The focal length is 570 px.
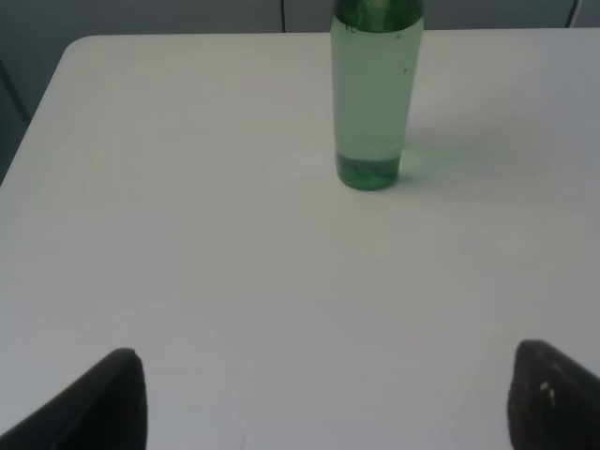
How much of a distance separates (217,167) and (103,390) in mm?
433

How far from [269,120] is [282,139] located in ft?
0.10

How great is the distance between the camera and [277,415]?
1.154 feet

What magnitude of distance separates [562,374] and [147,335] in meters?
0.35

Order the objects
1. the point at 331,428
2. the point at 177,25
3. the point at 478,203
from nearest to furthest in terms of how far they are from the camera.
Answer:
the point at 331,428 → the point at 478,203 → the point at 177,25

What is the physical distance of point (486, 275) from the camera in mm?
425

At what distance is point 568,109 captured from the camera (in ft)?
1.78

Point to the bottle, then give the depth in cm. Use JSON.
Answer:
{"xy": [374, 98], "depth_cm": 40.0}

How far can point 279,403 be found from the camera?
357mm

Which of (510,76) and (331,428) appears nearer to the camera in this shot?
(331,428)

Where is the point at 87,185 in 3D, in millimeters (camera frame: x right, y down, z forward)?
(-186, -32, 504)

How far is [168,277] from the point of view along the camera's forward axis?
17.20 inches

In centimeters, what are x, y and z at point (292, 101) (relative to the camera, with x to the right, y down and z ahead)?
(-0.6, -12.0, 57.0)

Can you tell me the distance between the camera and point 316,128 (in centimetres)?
54.3

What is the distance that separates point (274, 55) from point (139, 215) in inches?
9.65

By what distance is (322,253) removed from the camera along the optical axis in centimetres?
44.5

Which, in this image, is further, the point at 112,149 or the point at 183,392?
the point at 112,149

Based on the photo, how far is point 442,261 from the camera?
434mm
